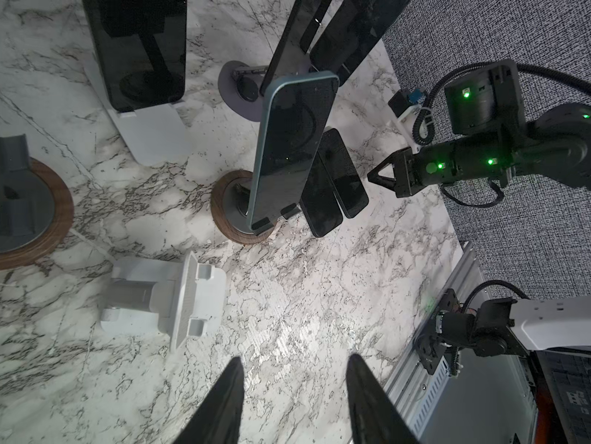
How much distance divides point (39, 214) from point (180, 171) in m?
0.126

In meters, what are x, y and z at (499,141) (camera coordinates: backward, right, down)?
(-0.303, 0.247, -0.090)

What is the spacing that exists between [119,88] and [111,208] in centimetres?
10.4

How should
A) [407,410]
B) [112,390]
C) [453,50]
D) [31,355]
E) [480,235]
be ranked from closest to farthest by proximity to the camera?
[31,355] < [112,390] < [407,410] < [453,50] < [480,235]

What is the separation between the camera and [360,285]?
1.405ft

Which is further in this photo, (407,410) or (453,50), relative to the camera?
(453,50)

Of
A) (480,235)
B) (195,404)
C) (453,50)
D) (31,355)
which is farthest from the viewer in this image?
(480,235)

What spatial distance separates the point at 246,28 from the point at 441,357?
67.6 centimetres

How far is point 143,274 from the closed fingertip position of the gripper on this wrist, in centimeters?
20.8

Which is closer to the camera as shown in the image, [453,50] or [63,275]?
[63,275]

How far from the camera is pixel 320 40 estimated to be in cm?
38.2

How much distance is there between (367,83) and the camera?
0.562m

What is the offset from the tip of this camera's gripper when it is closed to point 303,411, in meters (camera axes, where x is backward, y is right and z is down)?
(-0.229, 0.011, 0.181)

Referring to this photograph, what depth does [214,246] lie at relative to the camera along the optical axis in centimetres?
29.8

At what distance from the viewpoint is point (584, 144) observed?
24.8 cm

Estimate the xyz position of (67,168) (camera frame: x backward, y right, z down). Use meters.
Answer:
(-0.233, -0.215, -0.047)

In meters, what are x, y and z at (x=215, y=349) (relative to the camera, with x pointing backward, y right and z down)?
(-0.277, -0.090, 0.136)

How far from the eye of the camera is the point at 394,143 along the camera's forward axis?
581 mm

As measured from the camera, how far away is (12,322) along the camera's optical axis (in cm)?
19.5

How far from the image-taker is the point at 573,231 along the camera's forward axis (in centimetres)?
56.8

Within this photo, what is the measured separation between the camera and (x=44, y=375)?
0.652ft

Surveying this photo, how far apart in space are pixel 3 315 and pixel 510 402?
1042 millimetres

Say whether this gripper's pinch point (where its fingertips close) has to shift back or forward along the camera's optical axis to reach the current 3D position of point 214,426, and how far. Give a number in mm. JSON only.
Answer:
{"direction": "back", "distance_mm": 31}

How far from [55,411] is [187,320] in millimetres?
126

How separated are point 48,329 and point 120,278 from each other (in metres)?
0.062

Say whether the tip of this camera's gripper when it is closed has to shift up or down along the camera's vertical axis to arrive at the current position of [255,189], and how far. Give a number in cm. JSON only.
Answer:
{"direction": "up", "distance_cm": 7.9}
